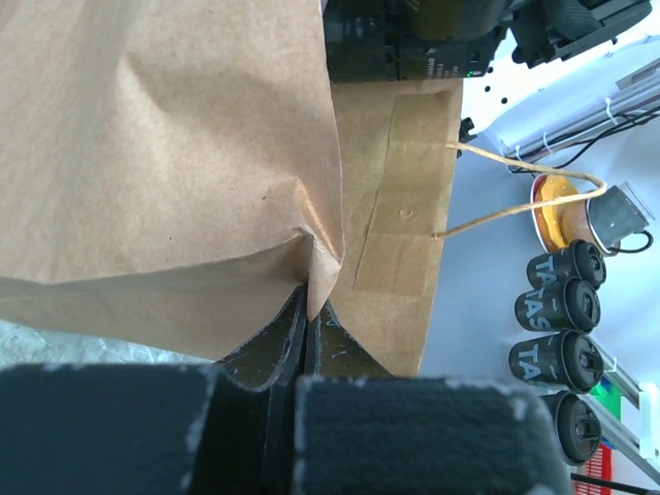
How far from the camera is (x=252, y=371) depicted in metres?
0.076

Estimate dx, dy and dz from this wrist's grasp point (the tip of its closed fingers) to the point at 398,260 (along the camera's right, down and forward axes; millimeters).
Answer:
(44, -12, 73)

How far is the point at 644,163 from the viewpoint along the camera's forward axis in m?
0.829

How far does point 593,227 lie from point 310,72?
2.530 feet

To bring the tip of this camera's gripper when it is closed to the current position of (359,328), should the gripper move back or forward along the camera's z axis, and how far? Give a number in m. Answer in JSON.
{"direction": "forward", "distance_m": 0.067}

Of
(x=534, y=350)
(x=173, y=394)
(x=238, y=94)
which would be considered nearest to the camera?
(x=173, y=394)

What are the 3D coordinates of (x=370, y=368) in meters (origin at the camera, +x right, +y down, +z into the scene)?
(0.008, 0.024, 0.080)

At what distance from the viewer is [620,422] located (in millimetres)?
764

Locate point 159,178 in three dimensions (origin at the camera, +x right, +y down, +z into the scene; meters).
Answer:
(-0.055, -0.023, 0.130)

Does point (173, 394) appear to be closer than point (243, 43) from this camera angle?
Yes

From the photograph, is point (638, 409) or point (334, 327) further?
point (638, 409)

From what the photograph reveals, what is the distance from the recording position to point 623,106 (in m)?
0.642

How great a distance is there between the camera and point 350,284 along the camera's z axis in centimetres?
22.4

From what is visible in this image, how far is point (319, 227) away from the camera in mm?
121

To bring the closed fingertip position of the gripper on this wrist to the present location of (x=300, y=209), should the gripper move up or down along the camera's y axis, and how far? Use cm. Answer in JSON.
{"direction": "up", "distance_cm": 2.9}

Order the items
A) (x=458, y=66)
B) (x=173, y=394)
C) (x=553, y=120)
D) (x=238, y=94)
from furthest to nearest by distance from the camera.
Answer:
(x=553, y=120) → (x=458, y=66) → (x=238, y=94) → (x=173, y=394)

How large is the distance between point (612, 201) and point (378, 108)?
2.215 feet

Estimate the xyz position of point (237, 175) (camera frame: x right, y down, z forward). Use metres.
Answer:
(-0.029, -0.024, 0.129)

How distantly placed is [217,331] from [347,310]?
0.082 metres

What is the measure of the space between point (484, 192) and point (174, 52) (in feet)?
2.209

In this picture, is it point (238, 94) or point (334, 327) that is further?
point (238, 94)

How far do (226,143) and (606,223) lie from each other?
0.793 metres

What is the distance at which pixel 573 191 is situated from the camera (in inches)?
32.66

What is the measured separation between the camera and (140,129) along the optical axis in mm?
131

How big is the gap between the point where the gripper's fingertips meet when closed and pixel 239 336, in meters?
0.034

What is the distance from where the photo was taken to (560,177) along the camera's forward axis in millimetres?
812
